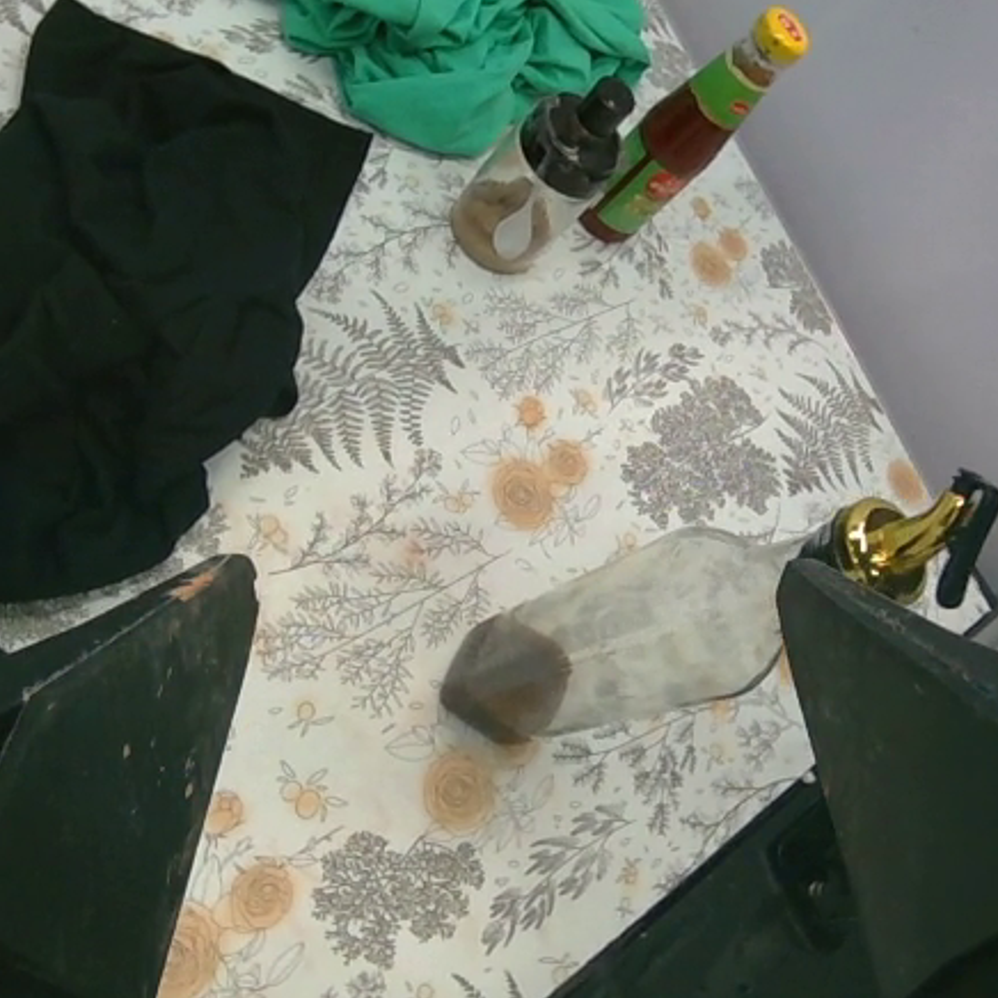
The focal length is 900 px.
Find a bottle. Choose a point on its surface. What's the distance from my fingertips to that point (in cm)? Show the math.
Where the fingertips would meet: at (516, 579), depth ≈ 14.9 cm
Bottle: at (683, 131), depth ≈ 55.7 cm
Forward = object depth − fingertip depth = 55.7 − 14.9 = 40.8 cm
Right of the fingertips ≈ 10.0 cm
Down from the fingertips ≈ -22.9 cm
Straight-line distance = √(forward² + right² + down²) = √(40.8² + 10.0² + (-22.9)²) = 47.8 cm
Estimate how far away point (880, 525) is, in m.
0.273
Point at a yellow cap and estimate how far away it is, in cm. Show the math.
Location: (779, 33)
Edge pixels: (761, 17), (799, 56)
Size in pixels = √((799 − 761)² + (56 − 17)²) = 54 px
Real size ≈ 3.1 cm
Depth = focal length × real size / size in pixels = 900 × 3.1 / 54 = 51.7 cm
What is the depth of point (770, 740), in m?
0.563
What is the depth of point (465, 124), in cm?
58.0
